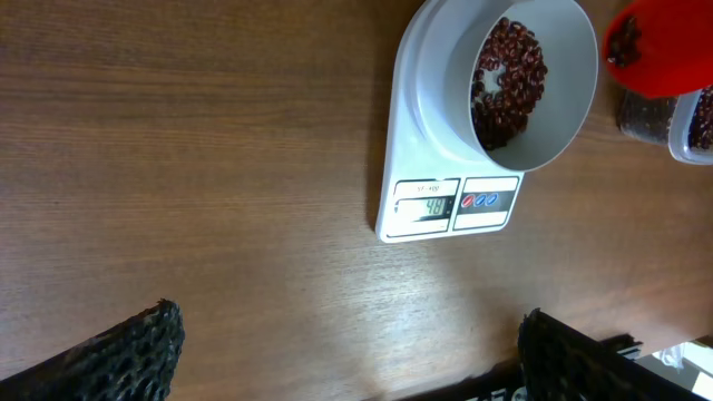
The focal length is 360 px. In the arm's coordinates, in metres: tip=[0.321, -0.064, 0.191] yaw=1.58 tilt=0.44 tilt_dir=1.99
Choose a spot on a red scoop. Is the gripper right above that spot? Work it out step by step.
Red scoop: pixel (672, 71)
Going straight down, the gripper lands at: (251, 174)
Error right in the image ~ 0.201 m
Error up in the image ~ 0.073 m
Image right, in the arm's axes = (cos(yaw), sin(yaw)) = (cos(1.58), sin(1.58)) = (-0.009, 1.000)
Image up, in the arm's axes = (-sin(yaw), cos(yaw)) = (-1.000, -0.009)
Move = error right * image right + error up * image up = 0.201 * (-0.009, 1.000) + 0.073 * (-1.000, -0.009) = (-0.075, 0.200) m
Target = tip + move = (0.321, -0.064) + (-0.075, 0.200) = (0.246, 0.136) m
Length of the move = sqrt((-0.075)**2 + 0.200**2) = 0.214 m
Lined up (within 0.02 m)? 0.214 >= 0.02, so no
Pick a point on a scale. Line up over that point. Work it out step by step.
Scale: pixel (449, 191)
Going straight down, the gripper lands at: (251, 174)
Error right in the image ~ 0.171 m
Error up in the image ~ -0.024 m
Image right, in the arm's axes = (cos(yaw), sin(yaw)) = (cos(1.58), sin(1.58)) = (-0.009, 1.000)
Image up, in the arm's axes = (-sin(yaw), cos(yaw)) = (-1.000, -0.009)
Move = error right * image right + error up * image up = 0.171 * (-0.009, 1.000) + (-0.024) * (-1.000, -0.009) = (0.022, 0.171) m
Target = tip + move = (0.321, -0.064) + (0.022, 0.171) = (0.343, 0.107) m
Length of the move = sqrt(0.022**2 + 0.171**2) = 0.172 m
Lined up to begin with (within 0.02 m)? 0.172 >= 0.02, so no
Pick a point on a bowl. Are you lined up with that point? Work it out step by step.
Bowl: pixel (555, 18)
Going straight down, the gripper lands at: (251, 174)
Error right in the image ~ 0.210 m
Error up in the image ~ 0.114 m
Image right, in the arm's axes = (cos(yaw), sin(yaw)) = (cos(1.58), sin(1.58)) = (-0.009, 1.000)
Image up, in the arm's axes = (-sin(yaw), cos(yaw)) = (-1.000, -0.009)
Move = error right * image right + error up * image up = 0.210 * (-0.009, 1.000) + 0.114 * (-1.000, -0.009) = (-0.116, 0.209) m
Target = tip + move = (0.321, -0.064) + (-0.116, 0.209) = (0.205, 0.145) m
Length of the move = sqrt((-0.116)**2 + 0.209**2) = 0.239 m
Lined up (within 0.02 m)? 0.239 >= 0.02, so no
